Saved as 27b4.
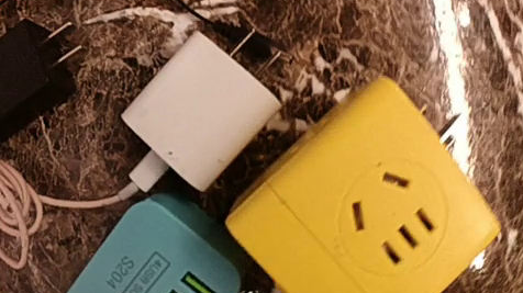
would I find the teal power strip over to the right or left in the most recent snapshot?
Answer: left
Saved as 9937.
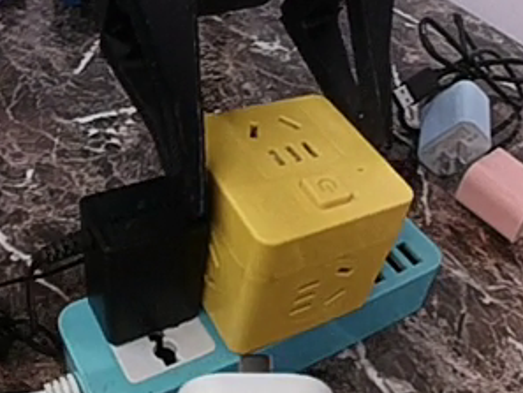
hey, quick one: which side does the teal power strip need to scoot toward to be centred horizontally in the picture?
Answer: right
